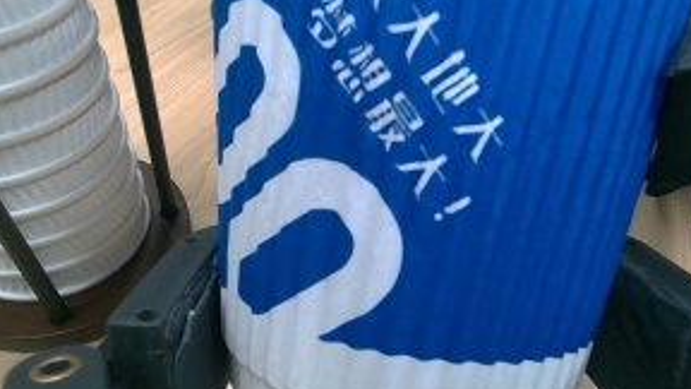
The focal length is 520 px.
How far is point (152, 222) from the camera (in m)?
0.237
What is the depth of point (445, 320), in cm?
6.1
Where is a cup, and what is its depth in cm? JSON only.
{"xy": [440, 183], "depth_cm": 5.5}
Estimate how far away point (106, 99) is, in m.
0.180
